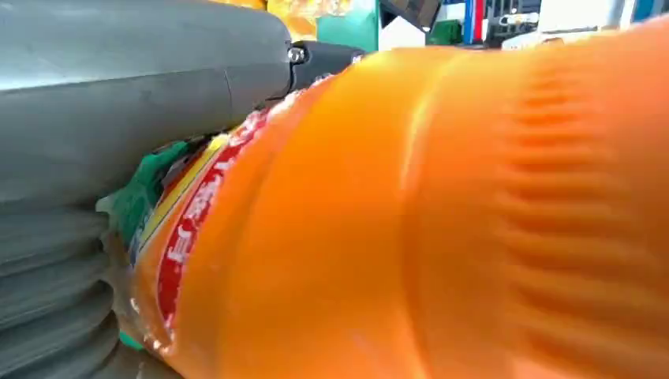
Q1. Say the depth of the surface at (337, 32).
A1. 63.7 centimeters

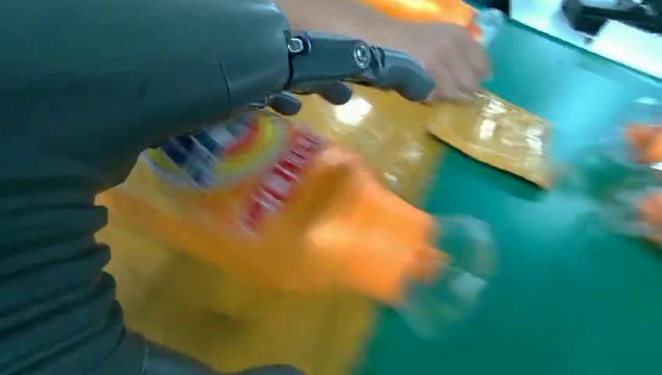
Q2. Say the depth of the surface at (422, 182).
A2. 22.3 centimeters

